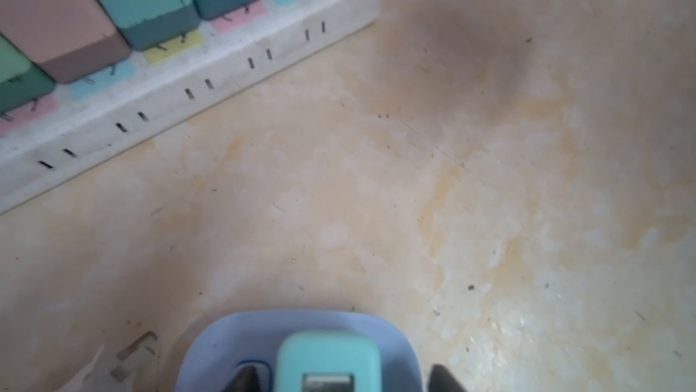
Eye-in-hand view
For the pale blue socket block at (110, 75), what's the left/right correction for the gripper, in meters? 0.128m to the left
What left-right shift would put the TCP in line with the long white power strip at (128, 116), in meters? 0.122m to the left
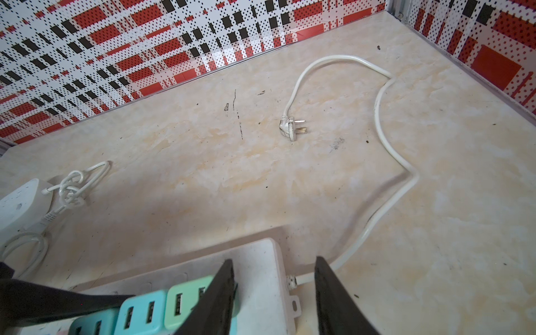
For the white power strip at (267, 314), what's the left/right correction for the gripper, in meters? 0.003m to the left
